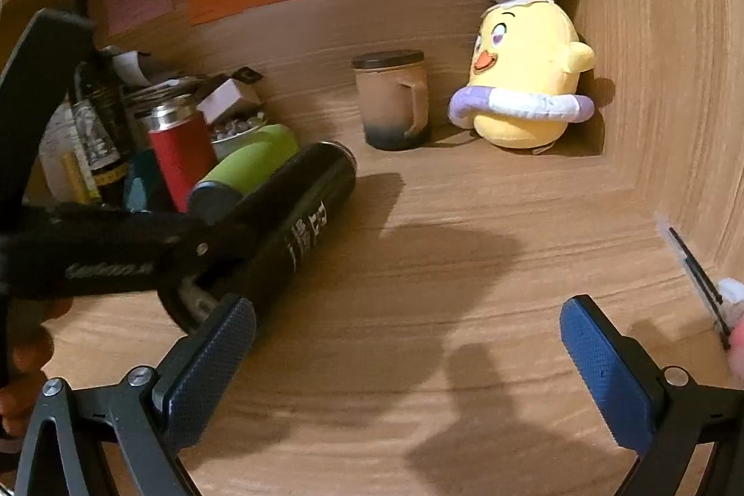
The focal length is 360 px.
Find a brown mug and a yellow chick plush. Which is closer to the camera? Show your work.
Brown mug: pixel (391, 78), depth: about 39.8 cm
Yellow chick plush: pixel (528, 60), depth: about 33.3 cm
Compare the depths: 33.3 < 39.8
Answer: yellow chick plush
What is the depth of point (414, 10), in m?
0.44
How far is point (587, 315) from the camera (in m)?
0.09
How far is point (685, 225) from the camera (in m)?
0.23
